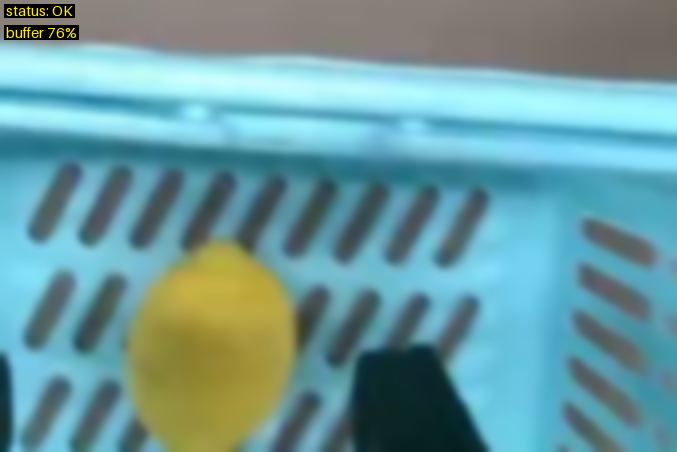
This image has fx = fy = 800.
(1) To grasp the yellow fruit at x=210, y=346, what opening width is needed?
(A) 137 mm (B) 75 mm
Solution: (B)
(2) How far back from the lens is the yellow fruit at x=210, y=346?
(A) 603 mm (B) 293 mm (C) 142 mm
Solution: (B)
